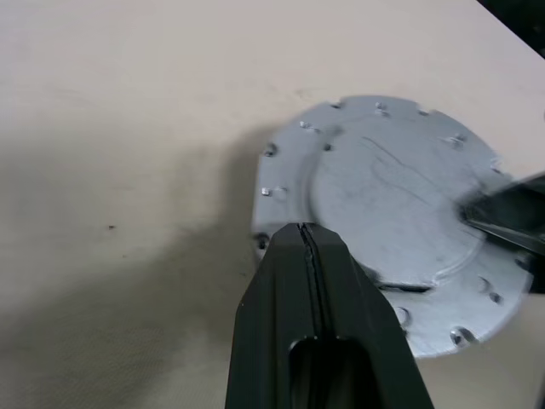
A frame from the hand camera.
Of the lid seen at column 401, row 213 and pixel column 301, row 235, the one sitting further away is the lid seen at column 401, row 213.
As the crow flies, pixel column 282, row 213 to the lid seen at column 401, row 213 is 38 millimetres.
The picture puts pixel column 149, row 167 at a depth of 130 millimetres.
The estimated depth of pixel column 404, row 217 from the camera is 106 millimetres.
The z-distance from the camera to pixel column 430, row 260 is 100 millimetres.
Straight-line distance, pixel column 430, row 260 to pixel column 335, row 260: 46 millimetres.
